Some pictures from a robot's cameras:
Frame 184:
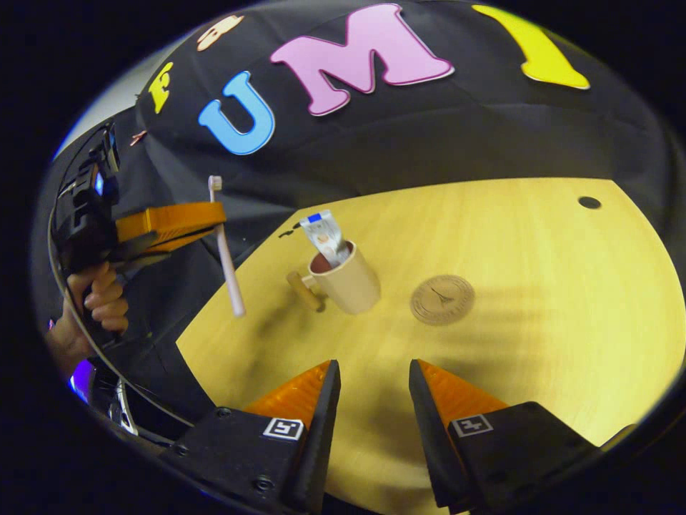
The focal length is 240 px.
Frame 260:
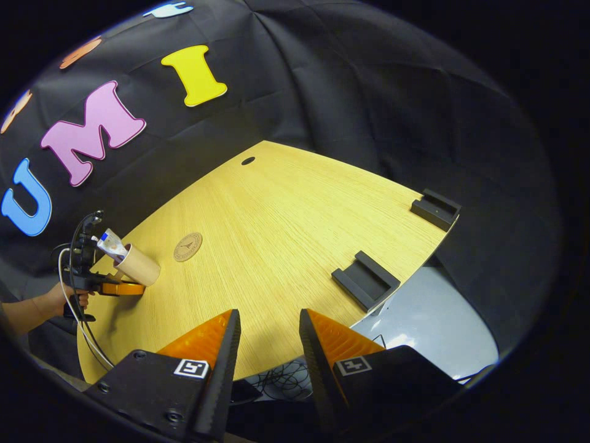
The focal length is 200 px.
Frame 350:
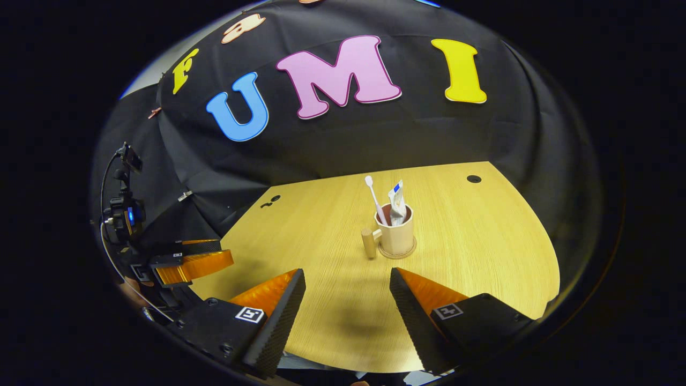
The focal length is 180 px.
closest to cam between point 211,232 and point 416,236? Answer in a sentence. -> It's point 416,236.
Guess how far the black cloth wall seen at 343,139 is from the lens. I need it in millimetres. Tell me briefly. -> Depth: 612 mm.
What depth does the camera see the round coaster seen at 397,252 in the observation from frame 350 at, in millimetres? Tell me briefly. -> Roughly 337 mm.
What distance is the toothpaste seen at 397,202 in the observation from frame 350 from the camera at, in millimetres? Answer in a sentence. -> I'd estimate 295 mm.
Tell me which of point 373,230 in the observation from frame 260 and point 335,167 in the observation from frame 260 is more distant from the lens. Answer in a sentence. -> That would be point 335,167 in the observation from frame 260.
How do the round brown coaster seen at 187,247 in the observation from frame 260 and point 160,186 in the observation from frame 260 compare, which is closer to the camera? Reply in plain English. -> The round brown coaster seen at 187,247 in the observation from frame 260, I think.
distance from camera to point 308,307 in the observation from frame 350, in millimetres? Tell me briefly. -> Estimated at 281 mm.
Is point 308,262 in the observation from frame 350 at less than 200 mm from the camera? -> no
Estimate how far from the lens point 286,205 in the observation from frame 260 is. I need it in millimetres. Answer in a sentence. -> It's about 404 mm away.
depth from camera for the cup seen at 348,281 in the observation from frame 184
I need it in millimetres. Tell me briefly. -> Depth: 303 mm.
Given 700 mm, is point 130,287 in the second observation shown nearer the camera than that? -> yes
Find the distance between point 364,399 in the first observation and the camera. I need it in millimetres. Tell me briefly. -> About 224 mm.
